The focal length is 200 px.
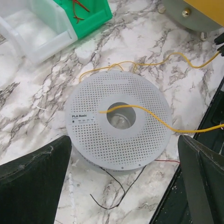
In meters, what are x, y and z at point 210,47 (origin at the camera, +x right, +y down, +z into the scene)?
(0.297, -0.196, 0.581)

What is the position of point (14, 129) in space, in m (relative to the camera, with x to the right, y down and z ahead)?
(-0.183, 0.034, 0.406)

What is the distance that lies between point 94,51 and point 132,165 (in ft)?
1.007

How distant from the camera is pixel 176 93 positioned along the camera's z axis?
0.493m

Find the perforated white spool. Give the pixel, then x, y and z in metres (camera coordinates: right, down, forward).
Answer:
(117, 140), at (0.011, 0.050, 0.352)

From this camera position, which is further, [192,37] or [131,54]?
[192,37]

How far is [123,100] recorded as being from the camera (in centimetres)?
38.8

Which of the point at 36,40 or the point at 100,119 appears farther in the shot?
the point at 36,40

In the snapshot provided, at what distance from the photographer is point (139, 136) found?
36.1cm

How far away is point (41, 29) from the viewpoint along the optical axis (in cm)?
51.8

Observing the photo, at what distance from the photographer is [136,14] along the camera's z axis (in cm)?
59.1

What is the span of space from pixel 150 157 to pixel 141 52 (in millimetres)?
301

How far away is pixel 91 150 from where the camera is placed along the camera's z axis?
1.113 ft

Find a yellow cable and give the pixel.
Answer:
(197, 131)

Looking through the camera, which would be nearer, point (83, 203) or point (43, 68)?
point (83, 203)

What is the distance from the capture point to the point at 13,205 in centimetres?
8.1

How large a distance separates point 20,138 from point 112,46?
0.306 m

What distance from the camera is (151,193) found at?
385mm

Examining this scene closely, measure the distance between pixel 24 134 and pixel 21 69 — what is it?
150mm
